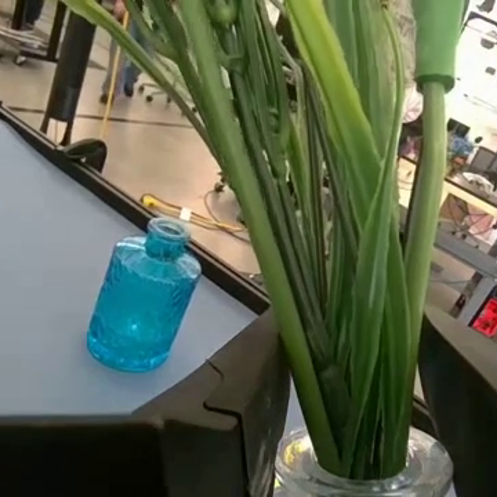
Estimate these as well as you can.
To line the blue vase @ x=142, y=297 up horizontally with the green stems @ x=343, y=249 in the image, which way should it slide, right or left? Right
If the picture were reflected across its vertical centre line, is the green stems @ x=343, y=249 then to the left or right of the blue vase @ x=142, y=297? Left
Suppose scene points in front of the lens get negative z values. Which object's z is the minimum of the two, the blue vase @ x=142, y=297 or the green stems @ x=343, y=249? The blue vase
